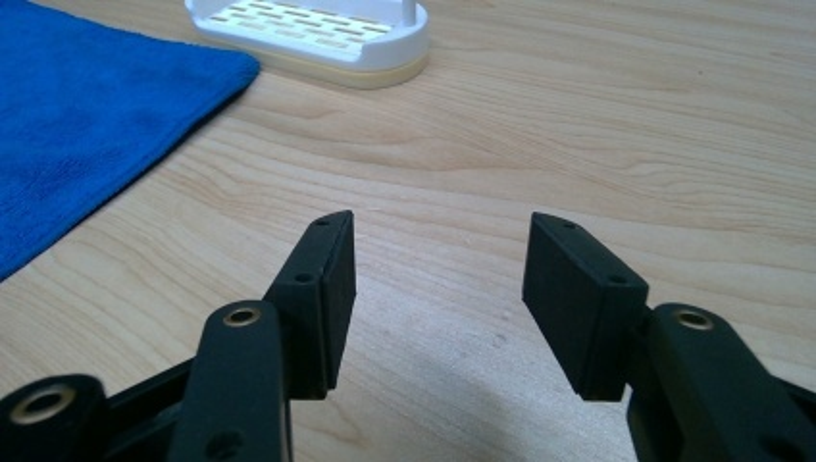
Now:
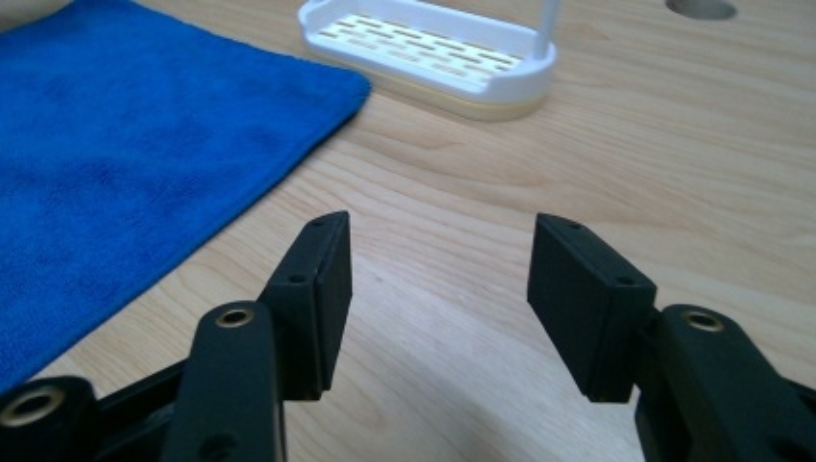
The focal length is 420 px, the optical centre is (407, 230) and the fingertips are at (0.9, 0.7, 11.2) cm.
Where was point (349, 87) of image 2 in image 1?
[234, 67]
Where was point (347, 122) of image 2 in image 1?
[233, 100]
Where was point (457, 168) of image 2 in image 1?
[334, 133]
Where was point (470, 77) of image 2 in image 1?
[350, 49]
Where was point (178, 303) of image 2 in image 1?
[51, 279]
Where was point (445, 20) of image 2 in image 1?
out of view
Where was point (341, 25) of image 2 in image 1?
[233, 10]
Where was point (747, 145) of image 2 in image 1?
[605, 92]
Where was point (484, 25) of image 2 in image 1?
[367, 1]
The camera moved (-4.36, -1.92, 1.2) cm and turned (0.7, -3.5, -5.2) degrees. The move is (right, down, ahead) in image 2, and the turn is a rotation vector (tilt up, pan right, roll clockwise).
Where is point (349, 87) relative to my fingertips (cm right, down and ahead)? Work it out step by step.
Match in image 1: (234, 67)
Lens distortion: small
Corrected for the turn = (234, 67) rotated by (-0.7, 3.5, 5.2) degrees = (279, 63)
Parallax in x = 279 − 349 = -70 px
Pixels from centre = 279 − 407 = -128 px
Depth = (focal length × move right − pixels from centre × move ahead) ÷ parallax = (420 × (-4.36) − (-128) × 1.2) ÷ (-70) = (-1831.2 − (-153.6)) ÷ (-70) = -1677.6 ÷ (-70) = 24.0 cm
Right of the camera = (x − centre x) × depth ÷ focal length = (349 − 407) × 24.0 ÷ 420 = -3.3 cm
Down from the camera = (y − centre y) × depth ÷ focal length = (87 − 230) × 24.0 ÷ 420 = -8.2 cm
Offset = (right, down, depth) − fingertips = (-3.3, -8.2, 24.0) − (0.9, 0.7, 11.2) = (-4.2, -8.9, 12.8) cm
Between the fingers? no
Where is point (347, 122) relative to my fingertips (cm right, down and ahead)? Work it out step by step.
Match in image 1: (233, 100)
Lens distortion: small
Corrected for the turn = (233, 100) rotated by (-0.7, 3.5, 5.2) degrees = (275, 95)
Parallax in x = 275 − 347 = -72 px
Pixels from centre = 275 − 407 = -132 px
Depth = (focal length × move right − pixels from centre × move ahead) ÷ parallax = (420 × (-4.36) − (-132) × 1.2) ÷ (-72) = (-1831.2 − (-158.4)) ÷ (-72) = -1672.8 ÷ (-72) = 23.2 cm
Right of the camera = (x − centre x) × depth ÷ focal length = (347 − 407) × 23.2 ÷ 420 = -3.3 cm
Down from the camera = (y − centre y) × depth ÷ focal length = (122 − 230) × 23.2 ÷ 420 = -6.0 cm
Offset = (right, down, depth) − fingertips = (-3.3, -6.0, 23.2) − (0.9, 0.7, 11.2) = (-4.2, -6.7, 12.0) cm
Between the fingers? no
